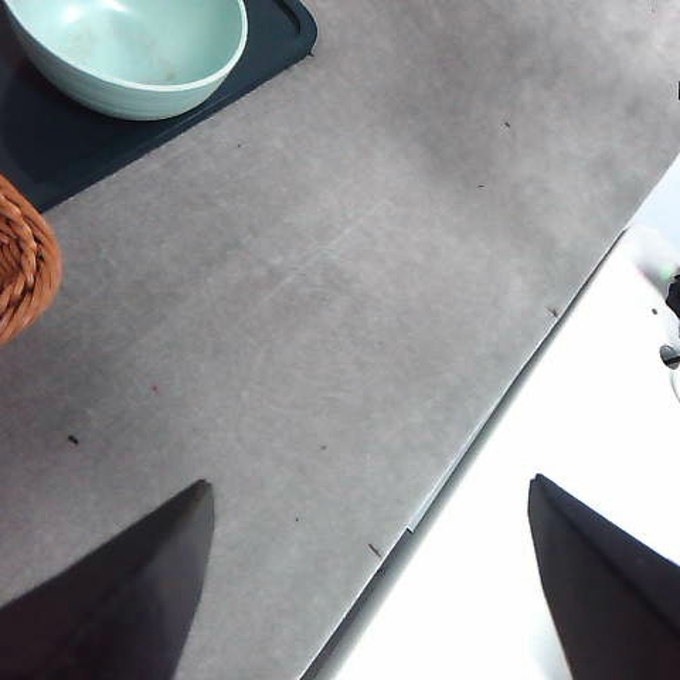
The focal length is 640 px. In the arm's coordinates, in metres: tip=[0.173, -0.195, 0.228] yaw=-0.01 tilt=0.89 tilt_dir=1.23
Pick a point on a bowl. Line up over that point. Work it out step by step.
Bowl: pixel (138, 60)
Where the gripper would land: (205, 596)
Gap right in the picture ≈ -0.075 m
Gap up in the picture ≈ 0.289 m
Picture right, in the arm's axes = (cos(yaw), sin(yaw)) = (cos(-0.01), sin(-0.01)) = (1.000, -0.010)
Picture up, in the arm's axes = (-sin(yaw), cos(yaw)) = (0.010, 1.000)
Move = gap right × picture right + gap up × picture up = -0.075 × (1.000, -0.010) + 0.289 × (0.010, 1.000) = (-0.072, 0.290) m
New position = tip + move = (0.173, -0.195) + (-0.072, 0.290) = (0.101, 0.095) m
Distance to move = √((-0.072)² + 0.290²) = 0.299 m
Lined up before the move (within 0.02 m)? 0.299 ≥ 0.02, so no
